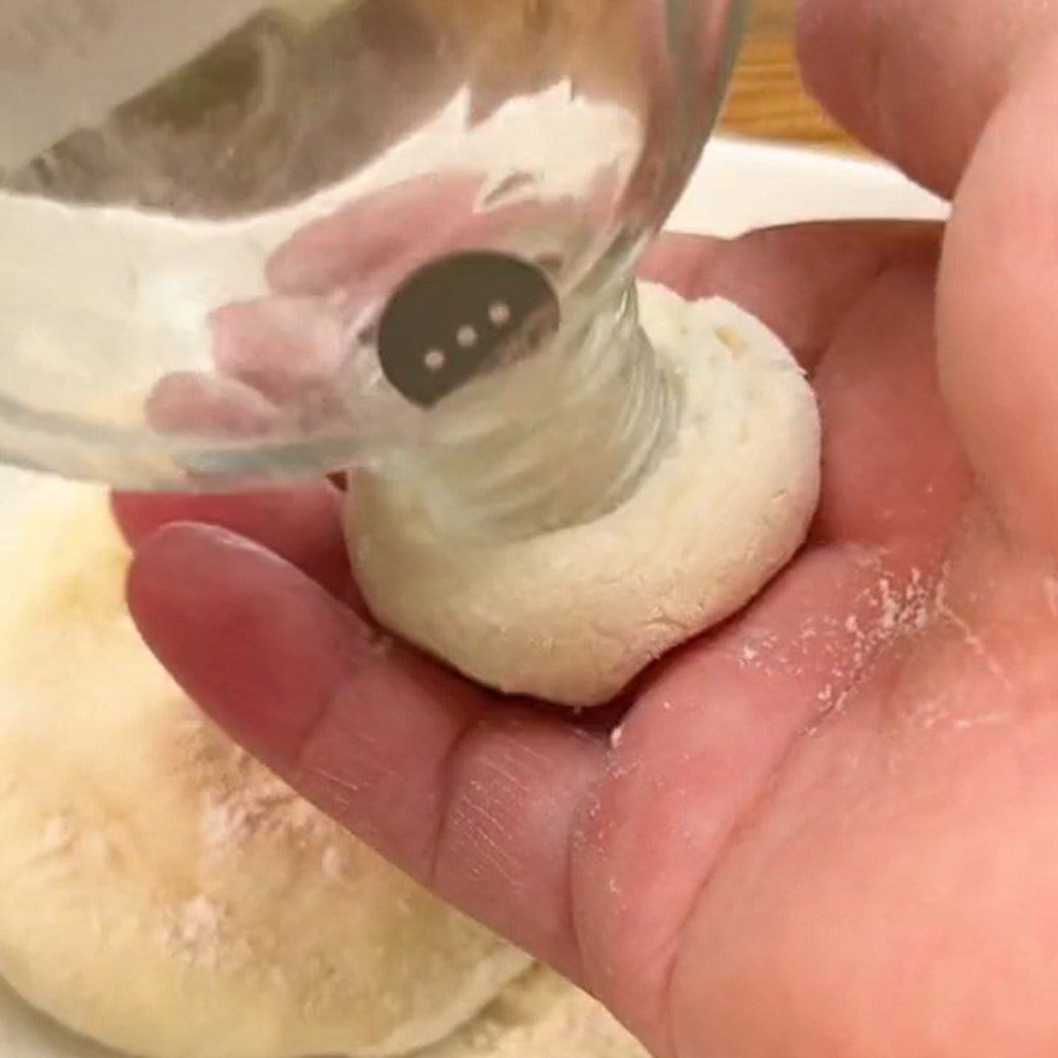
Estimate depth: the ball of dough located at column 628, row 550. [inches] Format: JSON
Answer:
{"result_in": 11.9}
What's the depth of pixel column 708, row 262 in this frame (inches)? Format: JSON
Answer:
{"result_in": 13.6}
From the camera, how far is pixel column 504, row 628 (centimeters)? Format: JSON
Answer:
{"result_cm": 30.0}
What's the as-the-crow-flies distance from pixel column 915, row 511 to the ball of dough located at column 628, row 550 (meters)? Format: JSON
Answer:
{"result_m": 0.031}
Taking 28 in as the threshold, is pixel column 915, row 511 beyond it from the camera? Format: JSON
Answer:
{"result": false}
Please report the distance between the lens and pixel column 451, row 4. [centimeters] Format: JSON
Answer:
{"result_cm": 27.2}
